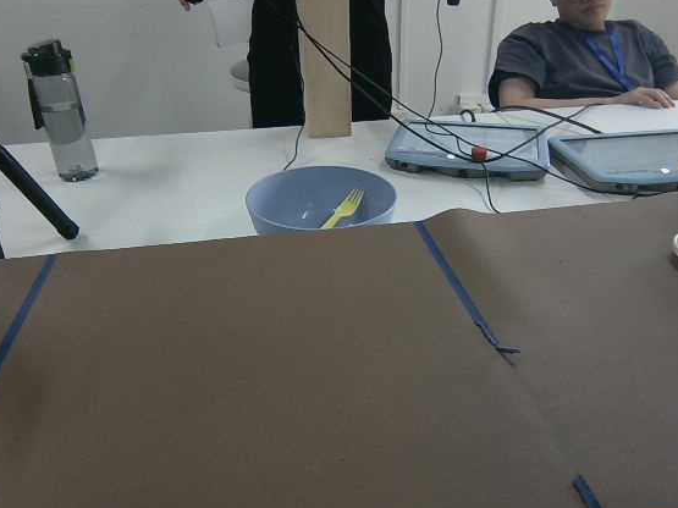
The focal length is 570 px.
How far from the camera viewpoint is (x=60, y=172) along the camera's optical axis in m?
1.022

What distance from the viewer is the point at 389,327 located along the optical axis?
49.2 cm

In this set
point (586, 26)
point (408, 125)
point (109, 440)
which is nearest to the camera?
point (109, 440)

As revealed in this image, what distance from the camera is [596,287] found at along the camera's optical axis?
539 mm

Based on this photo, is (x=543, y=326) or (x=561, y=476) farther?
(x=543, y=326)

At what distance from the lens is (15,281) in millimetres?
565

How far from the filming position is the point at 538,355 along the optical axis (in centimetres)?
45.8

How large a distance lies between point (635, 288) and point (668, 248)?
0.099 meters

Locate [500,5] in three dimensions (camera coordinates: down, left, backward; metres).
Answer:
(-1.069, -0.693, -2.417)

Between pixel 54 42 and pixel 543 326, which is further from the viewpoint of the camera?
pixel 54 42

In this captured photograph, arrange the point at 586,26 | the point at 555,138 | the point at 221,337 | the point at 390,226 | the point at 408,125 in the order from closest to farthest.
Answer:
the point at 221,337 < the point at 390,226 < the point at 555,138 < the point at 408,125 < the point at 586,26

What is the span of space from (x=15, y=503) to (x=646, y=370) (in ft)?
1.483

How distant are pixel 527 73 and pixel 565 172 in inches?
25.31

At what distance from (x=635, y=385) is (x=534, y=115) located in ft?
3.191

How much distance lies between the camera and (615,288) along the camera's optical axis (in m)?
0.536

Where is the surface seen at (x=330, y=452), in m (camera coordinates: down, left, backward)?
(0.132, 0.006, -0.380)

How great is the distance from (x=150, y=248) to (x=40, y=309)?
12.7 centimetres

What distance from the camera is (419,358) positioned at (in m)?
0.458

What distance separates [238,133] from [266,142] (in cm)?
8.5

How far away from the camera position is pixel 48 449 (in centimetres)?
38.7

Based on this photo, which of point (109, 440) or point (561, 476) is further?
point (109, 440)

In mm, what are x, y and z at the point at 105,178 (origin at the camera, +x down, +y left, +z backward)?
(-136, 420, -1037)

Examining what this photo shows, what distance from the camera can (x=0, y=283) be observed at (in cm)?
56.1
